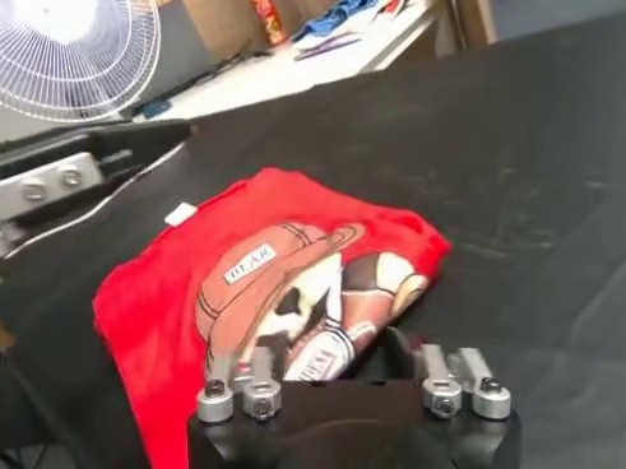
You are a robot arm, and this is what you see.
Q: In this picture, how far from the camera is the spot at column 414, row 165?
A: 417 mm.
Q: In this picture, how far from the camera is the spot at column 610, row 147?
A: 311 mm.
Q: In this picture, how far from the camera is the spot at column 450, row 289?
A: 269 mm.
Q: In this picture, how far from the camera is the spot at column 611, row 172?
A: 289 mm.
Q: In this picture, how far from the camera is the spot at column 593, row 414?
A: 177 mm.
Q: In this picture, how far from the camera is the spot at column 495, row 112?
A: 431 mm.
